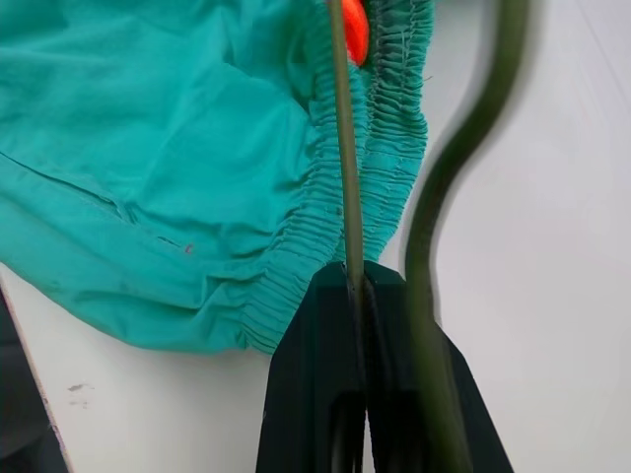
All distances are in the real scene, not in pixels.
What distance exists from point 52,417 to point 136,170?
0.09 metres

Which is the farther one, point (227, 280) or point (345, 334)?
point (227, 280)

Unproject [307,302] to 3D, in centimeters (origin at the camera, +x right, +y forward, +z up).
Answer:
(-0.1, 7.6, -1.3)

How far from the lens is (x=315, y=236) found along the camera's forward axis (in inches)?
5.06

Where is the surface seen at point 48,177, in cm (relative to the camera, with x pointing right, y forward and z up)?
(-9.4, 13.8, 2.1)

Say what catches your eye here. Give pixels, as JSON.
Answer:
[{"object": "thin olive-grey wire hanger", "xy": [341, 137]}]

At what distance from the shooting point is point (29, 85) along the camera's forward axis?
0.14m

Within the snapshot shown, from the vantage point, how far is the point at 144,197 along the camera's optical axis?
0.14m

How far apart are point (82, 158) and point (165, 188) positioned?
0.112ft

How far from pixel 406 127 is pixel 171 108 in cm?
9.6

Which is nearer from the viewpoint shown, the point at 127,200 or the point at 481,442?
the point at 481,442

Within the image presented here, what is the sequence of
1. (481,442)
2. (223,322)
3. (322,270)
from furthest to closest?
(223,322), (322,270), (481,442)

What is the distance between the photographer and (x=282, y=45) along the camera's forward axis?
0.535ft

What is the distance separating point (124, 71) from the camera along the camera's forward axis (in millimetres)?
155

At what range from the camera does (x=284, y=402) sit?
6.1cm

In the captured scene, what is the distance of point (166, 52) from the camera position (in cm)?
16.2

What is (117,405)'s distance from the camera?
0.447ft

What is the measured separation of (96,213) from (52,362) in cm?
5.3
